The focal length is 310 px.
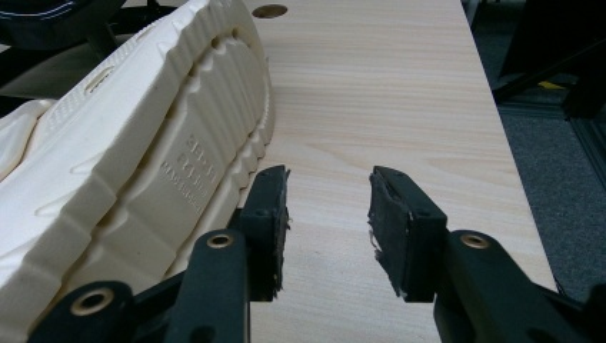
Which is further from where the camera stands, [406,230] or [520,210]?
[520,210]

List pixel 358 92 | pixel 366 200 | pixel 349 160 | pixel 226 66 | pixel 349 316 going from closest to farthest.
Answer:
pixel 349 316, pixel 226 66, pixel 366 200, pixel 349 160, pixel 358 92

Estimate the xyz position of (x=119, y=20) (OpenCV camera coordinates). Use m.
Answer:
(-0.235, -0.194, 0.396)

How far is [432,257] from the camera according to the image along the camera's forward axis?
0.075m

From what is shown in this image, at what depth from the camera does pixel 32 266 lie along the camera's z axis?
87 mm

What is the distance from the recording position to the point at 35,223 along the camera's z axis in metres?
0.090

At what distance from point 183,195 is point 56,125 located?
58 millimetres

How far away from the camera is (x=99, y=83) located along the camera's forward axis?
14.1cm

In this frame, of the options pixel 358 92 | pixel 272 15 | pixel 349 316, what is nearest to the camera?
pixel 349 316

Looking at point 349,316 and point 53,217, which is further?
point 349,316

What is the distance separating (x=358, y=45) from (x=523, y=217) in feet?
0.793

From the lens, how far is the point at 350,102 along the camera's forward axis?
273 mm

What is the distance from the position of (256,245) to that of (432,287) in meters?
0.045

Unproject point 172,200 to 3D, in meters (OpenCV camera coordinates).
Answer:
(-0.059, 0.013, 0.141)

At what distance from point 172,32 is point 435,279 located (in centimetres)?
14.0

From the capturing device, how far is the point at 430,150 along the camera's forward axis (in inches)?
8.93

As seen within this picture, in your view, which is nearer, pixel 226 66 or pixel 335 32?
pixel 226 66

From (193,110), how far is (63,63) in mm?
325

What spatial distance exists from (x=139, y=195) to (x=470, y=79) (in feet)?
0.948

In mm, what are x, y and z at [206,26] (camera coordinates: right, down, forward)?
(-48, -72, 154)

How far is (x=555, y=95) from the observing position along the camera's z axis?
3.907 feet

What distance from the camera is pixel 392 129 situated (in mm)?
246

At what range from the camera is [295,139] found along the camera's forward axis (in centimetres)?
24.6
